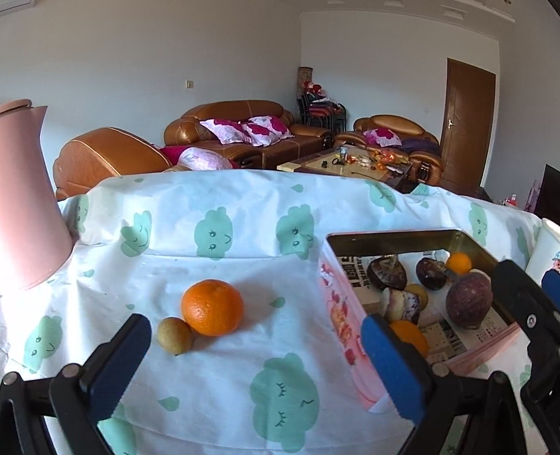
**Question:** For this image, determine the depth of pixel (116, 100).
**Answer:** Pixel (116, 100) sits about 173.9 centimetres away.

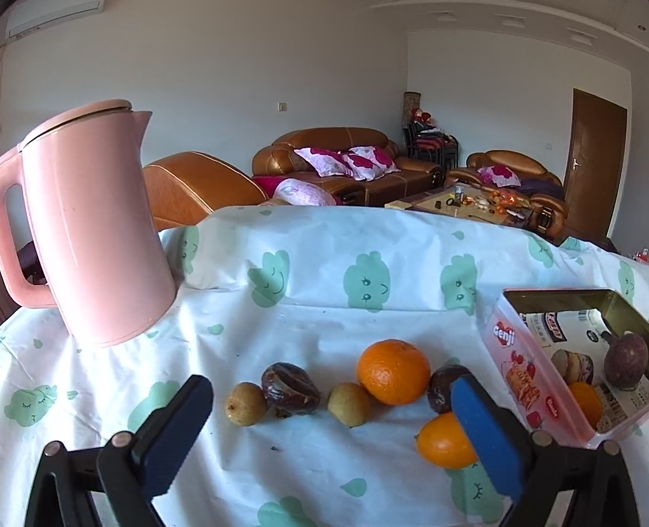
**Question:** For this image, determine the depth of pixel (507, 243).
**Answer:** Pixel (507, 243) sits about 26.6 centimetres away.

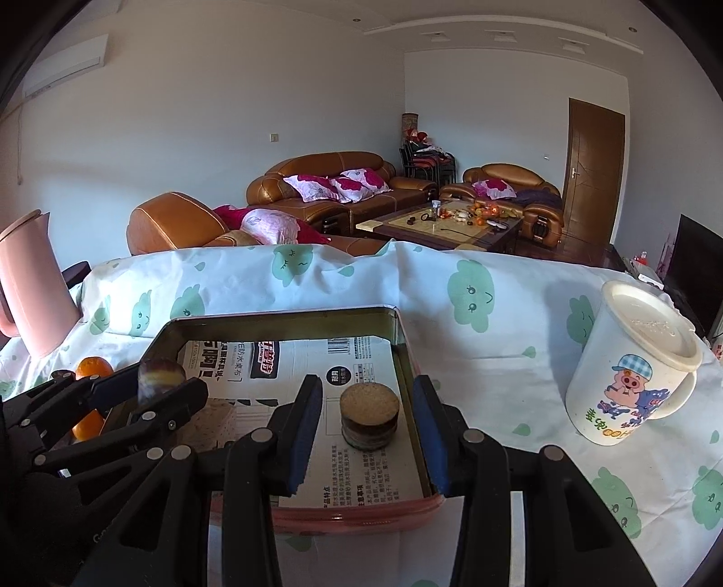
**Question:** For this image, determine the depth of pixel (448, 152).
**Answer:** Pixel (448, 152) sits about 365.1 centimetres away.

